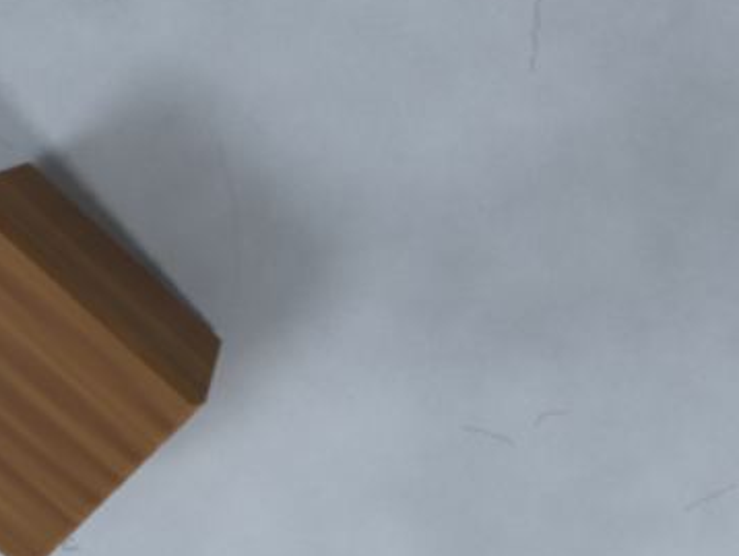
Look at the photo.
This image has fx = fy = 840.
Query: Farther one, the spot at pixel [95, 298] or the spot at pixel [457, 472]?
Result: The spot at pixel [457, 472], by depth.
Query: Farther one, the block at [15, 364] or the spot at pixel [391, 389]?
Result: The spot at pixel [391, 389], by depth.
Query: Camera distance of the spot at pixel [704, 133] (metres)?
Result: Somewhere near 0.166 m.
